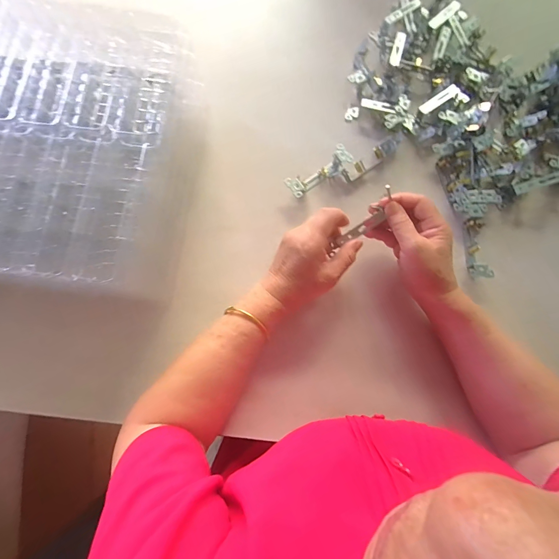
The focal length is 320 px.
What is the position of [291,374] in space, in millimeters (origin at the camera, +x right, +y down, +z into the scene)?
(16, 128, 426)

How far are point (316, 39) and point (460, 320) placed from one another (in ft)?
1.734

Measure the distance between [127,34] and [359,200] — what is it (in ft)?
1.227

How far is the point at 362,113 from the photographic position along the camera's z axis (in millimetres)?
505

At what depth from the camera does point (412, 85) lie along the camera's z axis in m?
0.519

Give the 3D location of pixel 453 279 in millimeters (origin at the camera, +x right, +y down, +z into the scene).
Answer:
(206, 0, 373)

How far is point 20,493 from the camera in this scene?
66.5 cm

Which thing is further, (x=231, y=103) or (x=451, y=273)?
(x=231, y=103)

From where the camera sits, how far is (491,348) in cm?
36.8

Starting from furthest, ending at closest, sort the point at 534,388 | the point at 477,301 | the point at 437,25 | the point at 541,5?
1. the point at 541,5
2. the point at 437,25
3. the point at 477,301
4. the point at 534,388

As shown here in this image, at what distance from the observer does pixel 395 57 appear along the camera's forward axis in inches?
19.31

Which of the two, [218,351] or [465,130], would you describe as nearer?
[218,351]

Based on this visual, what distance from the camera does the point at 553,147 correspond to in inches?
19.55

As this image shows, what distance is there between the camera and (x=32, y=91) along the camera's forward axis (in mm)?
384

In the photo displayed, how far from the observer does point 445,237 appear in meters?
0.375

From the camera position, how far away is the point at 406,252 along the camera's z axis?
379 mm

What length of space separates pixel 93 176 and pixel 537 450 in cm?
59.0

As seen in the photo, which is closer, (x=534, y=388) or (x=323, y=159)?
(x=534, y=388)

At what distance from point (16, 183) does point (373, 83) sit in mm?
506

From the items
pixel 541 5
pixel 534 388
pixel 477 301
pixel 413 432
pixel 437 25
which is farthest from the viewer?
pixel 541 5

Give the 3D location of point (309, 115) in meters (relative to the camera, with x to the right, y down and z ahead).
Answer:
(0.049, -0.273, 0.526)

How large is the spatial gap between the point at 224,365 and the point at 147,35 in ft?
1.375

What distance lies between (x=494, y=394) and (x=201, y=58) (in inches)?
25.87
